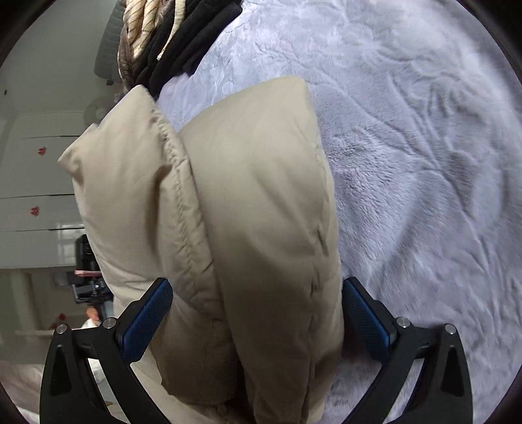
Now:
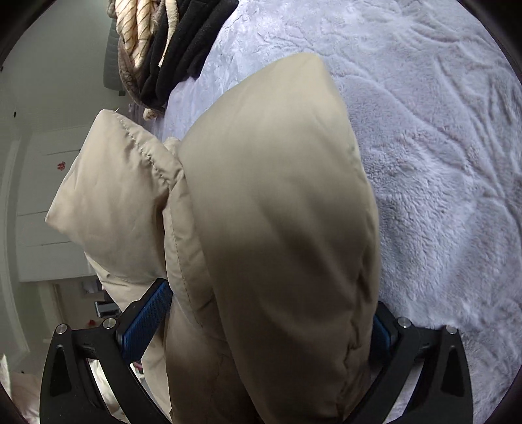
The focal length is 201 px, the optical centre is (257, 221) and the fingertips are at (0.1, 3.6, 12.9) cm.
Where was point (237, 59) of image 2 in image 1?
[234, 62]
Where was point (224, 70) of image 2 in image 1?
[220, 71]
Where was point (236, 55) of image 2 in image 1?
[233, 58]
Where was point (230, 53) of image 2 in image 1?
[228, 56]
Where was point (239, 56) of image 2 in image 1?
[236, 60]
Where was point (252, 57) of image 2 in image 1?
[247, 63]
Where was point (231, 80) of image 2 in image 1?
[226, 80]
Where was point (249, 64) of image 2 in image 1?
[245, 68]
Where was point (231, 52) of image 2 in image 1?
[229, 55]
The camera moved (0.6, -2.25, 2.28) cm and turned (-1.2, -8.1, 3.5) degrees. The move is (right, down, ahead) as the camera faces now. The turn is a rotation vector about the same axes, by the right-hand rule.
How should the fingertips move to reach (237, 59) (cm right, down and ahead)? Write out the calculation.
Match in image 1: (234, 62)
Lens distortion: too large to triangulate
Depth ~ 14.3 cm
Right of the camera ~ -1.9 cm
Down from the camera ~ -15.3 cm
Offset = (right, down, depth) - fingertips = (-1.9, -15.3, 14.3) - (0.1, 3.6, 12.9) = (-2.0, -18.9, 1.4) cm
Between the fingers? no
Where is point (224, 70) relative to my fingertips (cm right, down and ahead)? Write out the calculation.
Match in image 1: (220, 71)
Lens distortion: too large to triangulate
Depth ~ 16.8 cm
Right of the camera ~ -3.5 cm
Down from the camera ~ -16.1 cm
Offset = (right, down, depth) - fingertips = (-3.5, -16.1, 16.8) - (0.1, 3.6, 12.9) = (-3.6, -19.7, 3.9) cm
Between the fingers? no
